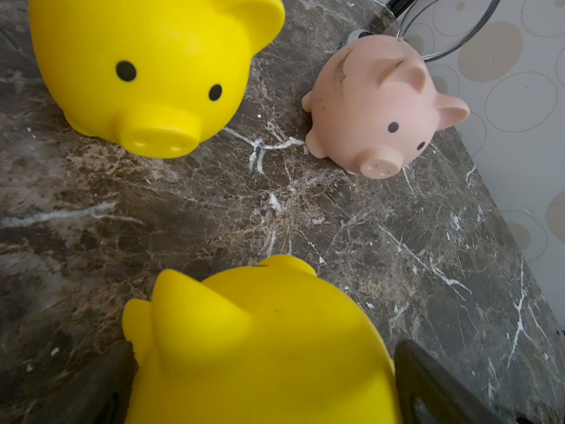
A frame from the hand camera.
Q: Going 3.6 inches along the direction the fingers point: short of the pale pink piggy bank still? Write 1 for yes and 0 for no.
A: 1
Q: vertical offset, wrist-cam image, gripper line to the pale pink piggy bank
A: 2.0 inches up
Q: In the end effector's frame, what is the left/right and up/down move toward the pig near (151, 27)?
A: 1.6 inches left, then 3.7 inches up
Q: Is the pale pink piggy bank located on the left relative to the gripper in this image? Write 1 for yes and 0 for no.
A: 0
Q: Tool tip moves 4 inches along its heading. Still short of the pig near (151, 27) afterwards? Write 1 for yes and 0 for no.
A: 0
